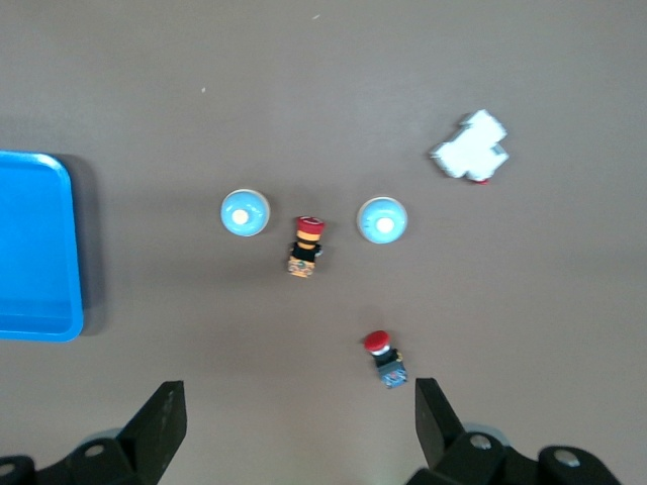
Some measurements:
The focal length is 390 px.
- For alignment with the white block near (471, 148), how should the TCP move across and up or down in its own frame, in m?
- Move the gripper 0.193 m right and 0.140 m up.
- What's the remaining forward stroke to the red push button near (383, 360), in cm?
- Around 37.9 cm to go.
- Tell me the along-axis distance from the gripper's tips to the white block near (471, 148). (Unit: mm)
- Around 332 mm to go.
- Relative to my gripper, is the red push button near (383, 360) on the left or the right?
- Easy: right.
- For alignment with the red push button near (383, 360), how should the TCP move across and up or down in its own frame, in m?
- You'd move 0.097 m right and 0.151 m down.
